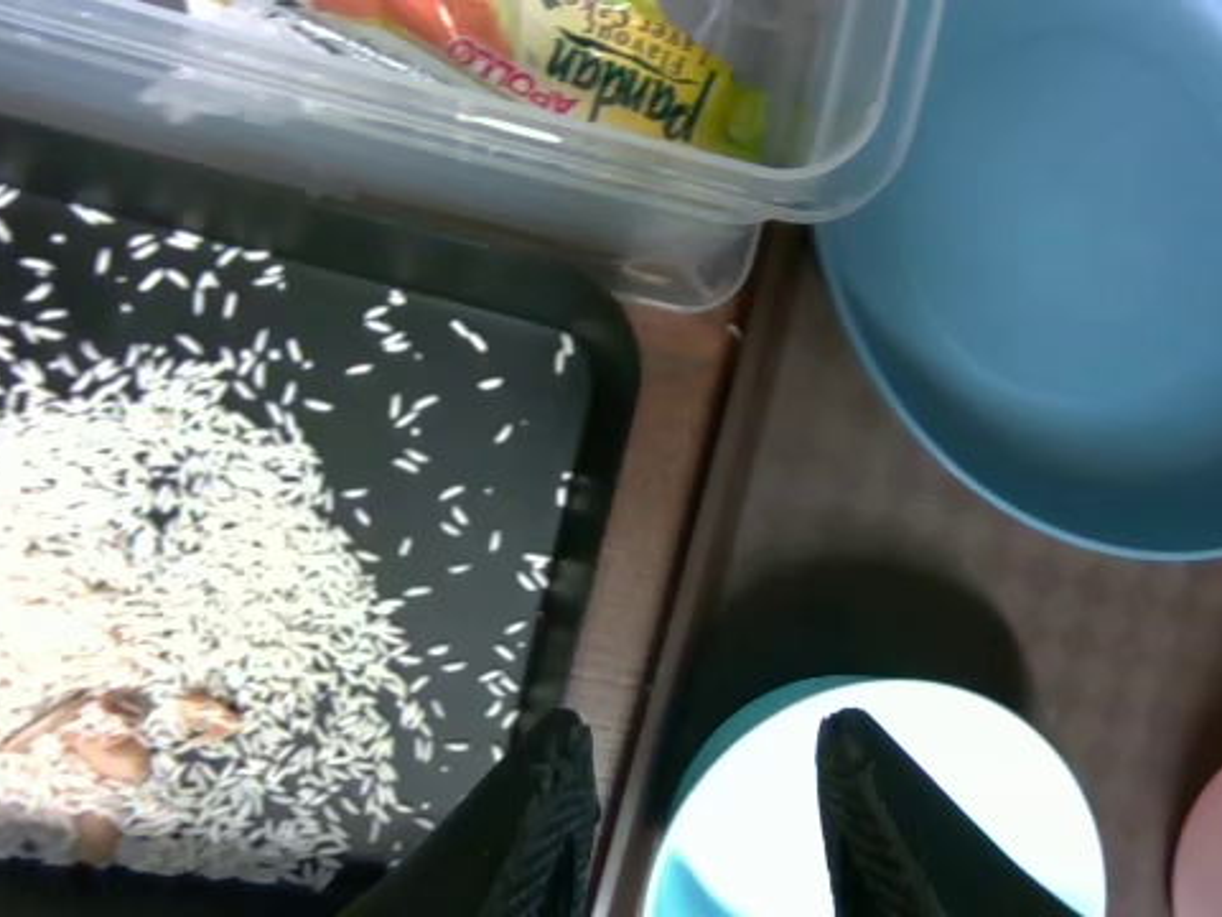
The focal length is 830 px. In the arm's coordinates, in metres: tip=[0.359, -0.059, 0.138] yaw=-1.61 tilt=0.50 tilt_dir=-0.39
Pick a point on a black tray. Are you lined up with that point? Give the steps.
Black tray: pixel (515, 301)
Spot straight below the gripper: (603, 581)
Offset right in the image: about -0.025 m
Offset up in the image: about 0.078 m
Image right, in the arm's axes = (cos(yaw), sin(yaw)) = (cos(-1.61), sin(-1.61)) = (-0.039, -0.999)
Image up, in the arm's axes = (-sin(yaw), cos(yaw)) = (0.999, -0.039)
Move = offset right * image right + offset up * image up = -0.025 * (-0.039, -0.999) + 0.078 * (0.999, -0.039) = (0.079, 0.022) m
Target = tip + move = (0.359, -0.059) + (0.079, 0.022) = (0.438, -0.037) m
Length of the move = sqrt(0.079^2 + 0.022^2) = 0.082 m
Lined up (within 0.02 m)? 0.082 >= 0.02, so no
